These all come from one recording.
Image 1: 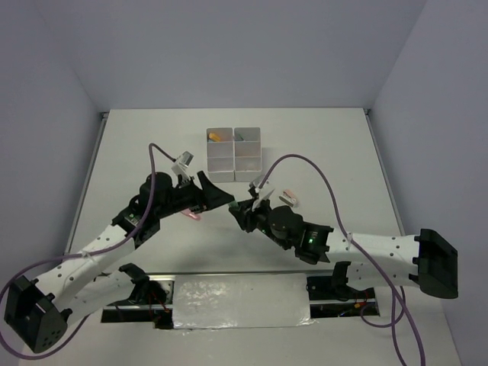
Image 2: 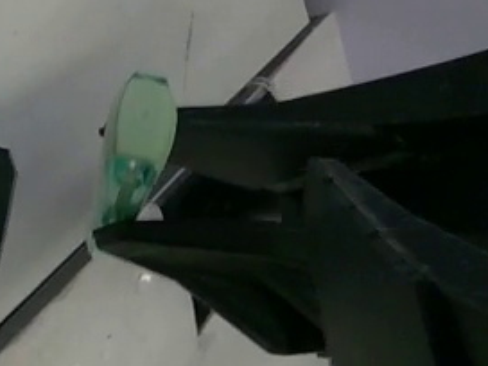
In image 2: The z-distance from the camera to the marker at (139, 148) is 147 mm.
